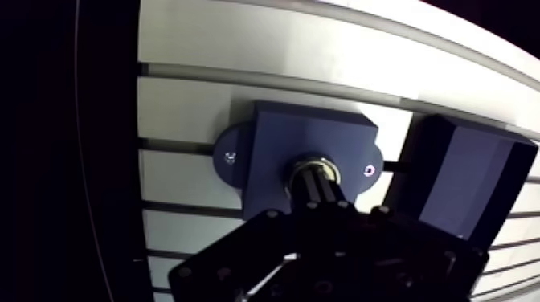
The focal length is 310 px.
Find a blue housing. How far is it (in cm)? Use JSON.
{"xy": [269, 148], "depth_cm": 17.7}
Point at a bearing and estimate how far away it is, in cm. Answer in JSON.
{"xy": [329, 167], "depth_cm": 17.6}
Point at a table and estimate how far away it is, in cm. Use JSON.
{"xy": [240, 49], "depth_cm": 17.5}
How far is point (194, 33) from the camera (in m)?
0.168
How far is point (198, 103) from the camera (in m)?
0.188
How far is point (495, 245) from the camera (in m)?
0.291
